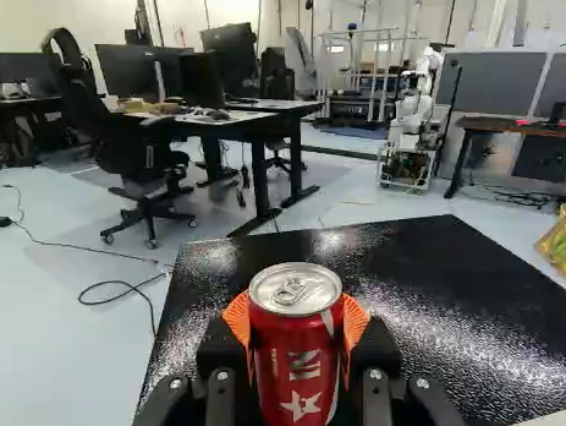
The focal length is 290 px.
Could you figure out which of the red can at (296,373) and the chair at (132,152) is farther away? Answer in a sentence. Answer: Of the red can at (296,373) and the chair at (132,152), the more distant from the viewpoint is the chair.
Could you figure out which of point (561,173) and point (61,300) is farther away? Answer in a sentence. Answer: Of point (561,173) and point (61,300), the more distant from the viewpoint is point (561,173).
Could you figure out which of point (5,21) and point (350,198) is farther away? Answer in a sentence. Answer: Of point (5,21) and point (350,198), the more distant from the viewpoint is point (5,21).
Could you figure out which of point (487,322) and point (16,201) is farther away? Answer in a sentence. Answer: Of point (487,322) and point (16,201), the more distant from the viewpoint is point (16,201).
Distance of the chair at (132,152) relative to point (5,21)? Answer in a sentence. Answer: The straight-line distance between point (5,21) and the chair at (132,152) is 14.5 feet.
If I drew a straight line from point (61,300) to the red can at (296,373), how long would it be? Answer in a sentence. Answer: A string stretched from point (61,300) to the red can at (296,373) would measure 6.2 feet.
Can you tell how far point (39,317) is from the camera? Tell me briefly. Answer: From the lens, point (39,317) is about 4.7 feet away.
